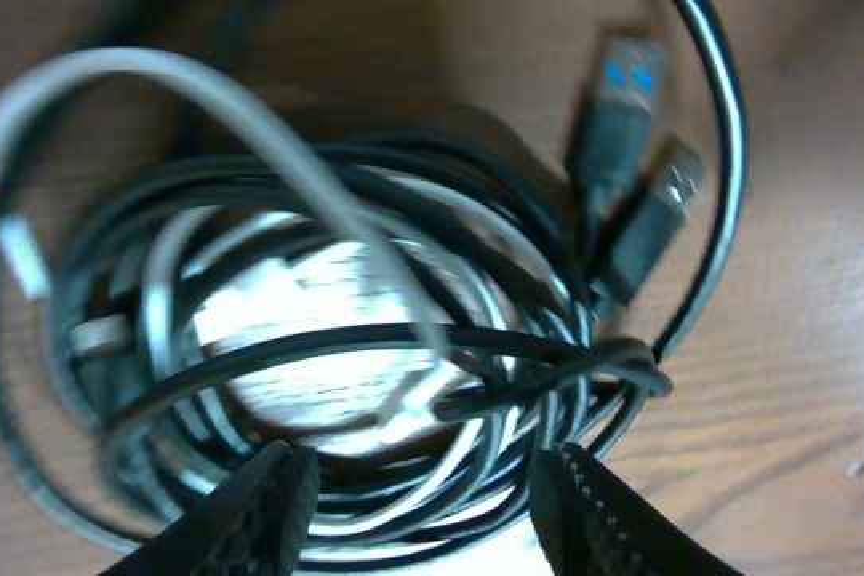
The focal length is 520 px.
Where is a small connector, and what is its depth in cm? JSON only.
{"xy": [656, 216], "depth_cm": 13.2}
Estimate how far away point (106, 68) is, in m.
0.095
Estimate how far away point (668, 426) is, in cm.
16.9
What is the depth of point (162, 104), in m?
0.101
